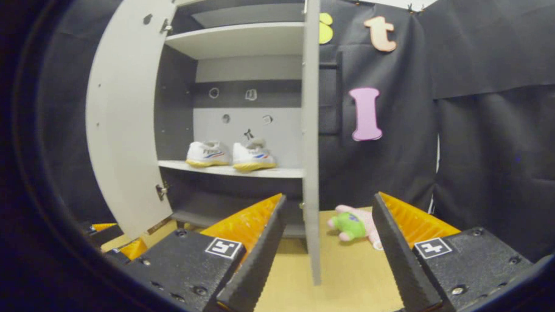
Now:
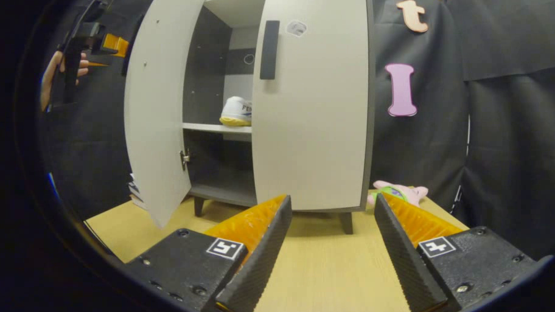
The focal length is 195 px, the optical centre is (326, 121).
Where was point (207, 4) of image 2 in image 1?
[168, 42]
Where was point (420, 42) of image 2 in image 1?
[388, 62]
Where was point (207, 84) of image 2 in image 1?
[176, 119]
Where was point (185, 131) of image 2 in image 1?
[160, 168]
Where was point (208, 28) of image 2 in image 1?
[172, 64]
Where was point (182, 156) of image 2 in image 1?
[159, 188]
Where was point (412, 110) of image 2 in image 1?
[377, 134]
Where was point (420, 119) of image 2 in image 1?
[386, 141]
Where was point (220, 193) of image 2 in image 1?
[198, 219]
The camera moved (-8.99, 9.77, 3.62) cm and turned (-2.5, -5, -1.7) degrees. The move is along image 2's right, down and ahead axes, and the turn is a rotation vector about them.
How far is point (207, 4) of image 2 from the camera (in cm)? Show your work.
Same point in image 1: (168, 42)
Lens distortion: too large to triangulate
Depth by eye ≈ 43.1 cm
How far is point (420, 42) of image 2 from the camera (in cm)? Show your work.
Same point in image 1: (388, 62)
Lens distortion: too large to triangulate
Depth by eye ≈ 92.0 cm
